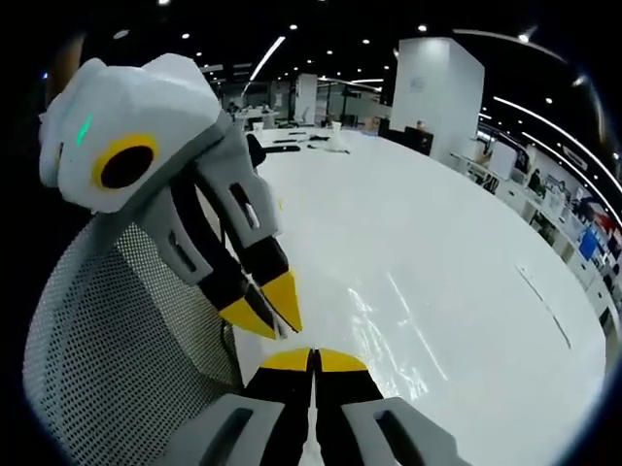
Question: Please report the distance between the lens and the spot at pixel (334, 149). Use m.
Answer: ~0.801 meters

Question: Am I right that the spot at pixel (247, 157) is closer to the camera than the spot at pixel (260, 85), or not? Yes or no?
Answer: Yes

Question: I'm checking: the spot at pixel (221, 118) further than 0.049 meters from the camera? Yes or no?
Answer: Yes

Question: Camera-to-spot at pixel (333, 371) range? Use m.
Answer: ~0.080 meters

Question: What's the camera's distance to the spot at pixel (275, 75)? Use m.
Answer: ~4.034 meters

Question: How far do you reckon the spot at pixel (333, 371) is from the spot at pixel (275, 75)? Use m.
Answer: ~6.296 meters

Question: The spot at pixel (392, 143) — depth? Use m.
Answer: ~1.314 meters

